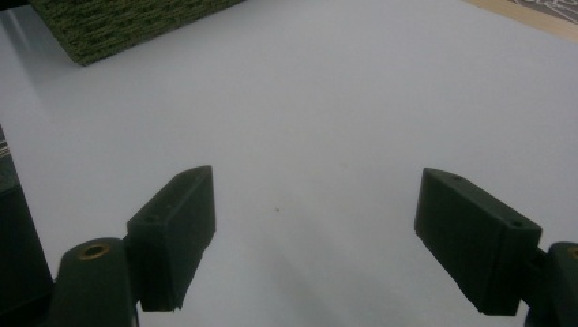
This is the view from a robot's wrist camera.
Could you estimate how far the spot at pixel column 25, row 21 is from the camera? about 14 inches
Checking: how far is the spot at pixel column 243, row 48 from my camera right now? about 13 inches
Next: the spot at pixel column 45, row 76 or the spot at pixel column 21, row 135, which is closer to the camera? the spot at pixel column 21, row 135
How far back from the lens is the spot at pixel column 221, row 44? about 13 inches
